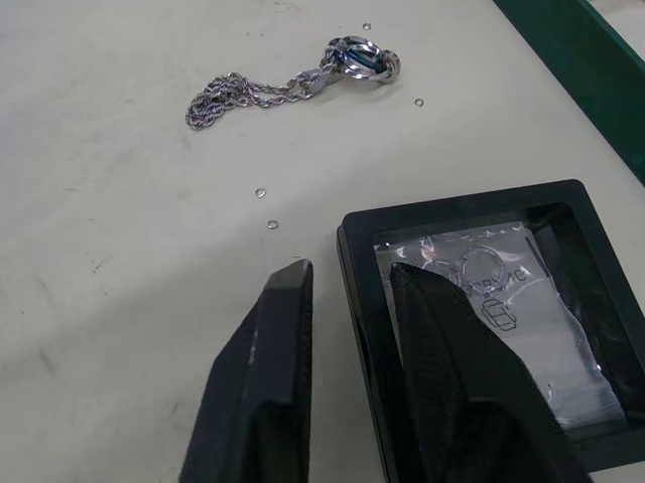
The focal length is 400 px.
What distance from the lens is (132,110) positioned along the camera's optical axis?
13.0cm

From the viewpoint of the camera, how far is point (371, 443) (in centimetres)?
9.5

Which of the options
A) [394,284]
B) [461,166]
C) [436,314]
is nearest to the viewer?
[436,314]

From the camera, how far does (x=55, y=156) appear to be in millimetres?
124

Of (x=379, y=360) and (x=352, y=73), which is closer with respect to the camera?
(x=379, y=360)

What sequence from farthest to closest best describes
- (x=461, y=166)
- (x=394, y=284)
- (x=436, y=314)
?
(x=461, y=166), (x=394, y=284), (x=436, y=314)

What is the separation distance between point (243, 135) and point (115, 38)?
63mm

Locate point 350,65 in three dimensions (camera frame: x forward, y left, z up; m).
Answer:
(0.134, -0.009, 0.061)

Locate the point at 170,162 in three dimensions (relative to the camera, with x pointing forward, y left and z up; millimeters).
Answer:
(124, 48, 26)

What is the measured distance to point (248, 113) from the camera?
0.429 feet

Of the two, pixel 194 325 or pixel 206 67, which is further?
pixel 206 67

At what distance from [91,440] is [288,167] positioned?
9.0 centimetres

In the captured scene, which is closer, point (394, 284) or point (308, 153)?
point (394, 284)

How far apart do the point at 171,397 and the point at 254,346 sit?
0.048 meters

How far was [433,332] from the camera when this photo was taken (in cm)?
7.0

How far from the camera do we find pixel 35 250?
114mm

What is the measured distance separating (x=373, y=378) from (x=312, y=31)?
0.122m

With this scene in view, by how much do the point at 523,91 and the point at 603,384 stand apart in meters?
0.097

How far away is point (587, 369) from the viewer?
0.103m

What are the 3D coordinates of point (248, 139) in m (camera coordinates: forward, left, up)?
(0.128, 0.024, 0.034)

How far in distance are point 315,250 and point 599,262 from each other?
0.074m

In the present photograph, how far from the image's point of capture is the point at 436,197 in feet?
0.398

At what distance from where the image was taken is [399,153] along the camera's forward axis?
0.416ft
